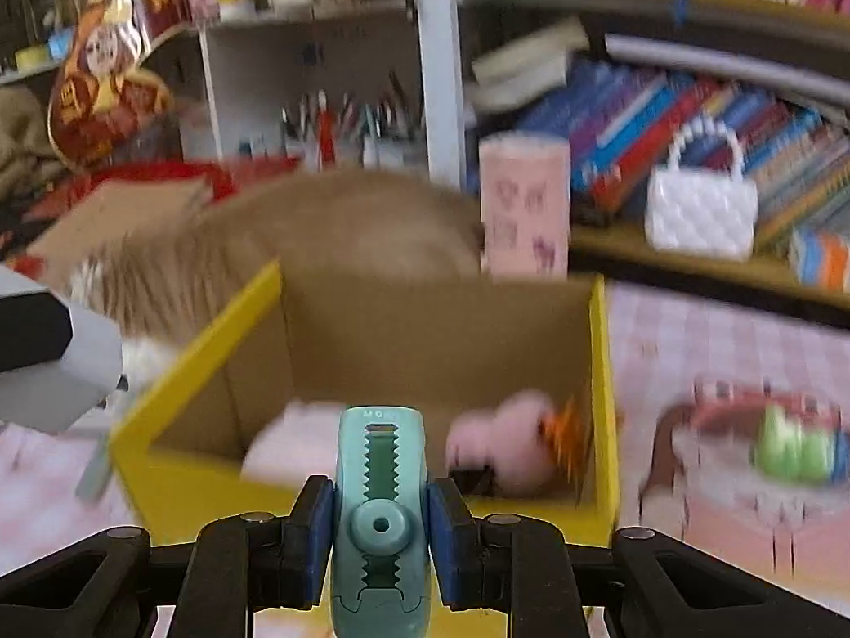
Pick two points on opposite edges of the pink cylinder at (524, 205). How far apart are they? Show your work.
True span ≈ 8.5 cm
Edges: (480, 205), (570, 205)
Span in the image = 570 - 480 = 90 px
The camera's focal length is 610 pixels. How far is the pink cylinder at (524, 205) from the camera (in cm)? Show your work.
Distance from the camera = focal length · true span / span in the image = 610 · 8.5 / 90 = 57.6 cm
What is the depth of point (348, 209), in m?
0.591
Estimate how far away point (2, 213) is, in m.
0.983
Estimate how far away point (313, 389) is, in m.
0.498
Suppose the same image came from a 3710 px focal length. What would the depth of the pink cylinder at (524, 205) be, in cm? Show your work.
Distance from the camera = focal length · true span / span in the image = 3710 · 8.5 / 90 = 350.4 cm
